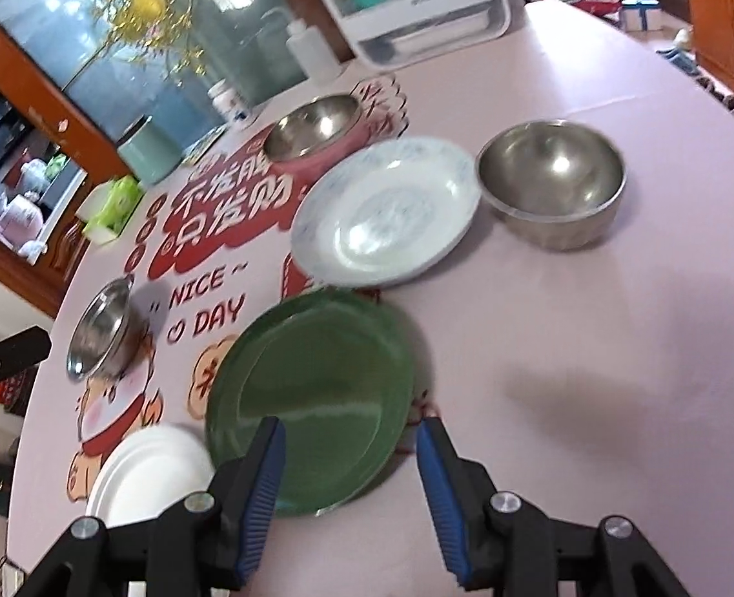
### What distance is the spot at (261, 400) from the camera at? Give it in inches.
It's roughly 11.8 inches from the lens.

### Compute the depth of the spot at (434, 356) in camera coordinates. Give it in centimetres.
26.7 centimetres from the camera.

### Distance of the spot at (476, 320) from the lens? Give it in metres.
Estimated at 0.269 metres.

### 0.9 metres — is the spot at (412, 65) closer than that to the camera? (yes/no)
yes

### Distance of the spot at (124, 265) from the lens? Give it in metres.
Maybe 0.591 metres.

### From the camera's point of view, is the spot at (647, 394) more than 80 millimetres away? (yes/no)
yes

